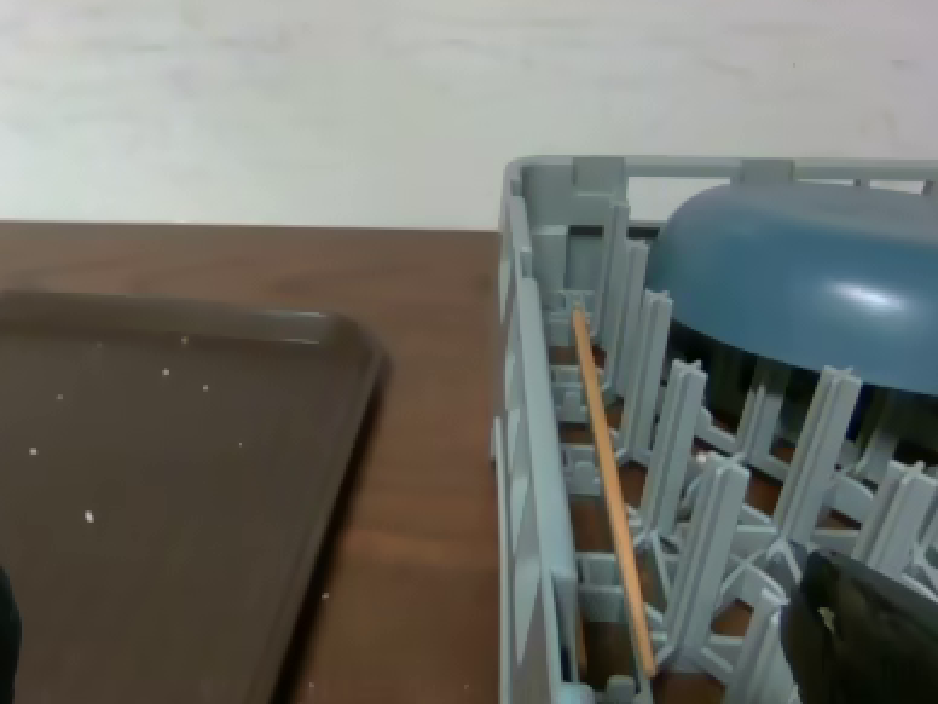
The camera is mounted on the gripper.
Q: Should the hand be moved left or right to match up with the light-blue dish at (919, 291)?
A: right
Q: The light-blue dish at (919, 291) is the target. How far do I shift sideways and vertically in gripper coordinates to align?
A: 19.4 centimeters to the right and 3.2 centimeters down
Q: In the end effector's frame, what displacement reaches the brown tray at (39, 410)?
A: 18.9 centimeters to the left, 13.8 centimeters down and 29.2 centimeters forward
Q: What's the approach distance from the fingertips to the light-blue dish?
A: 19.7 centimeters
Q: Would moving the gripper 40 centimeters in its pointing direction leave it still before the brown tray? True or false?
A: false
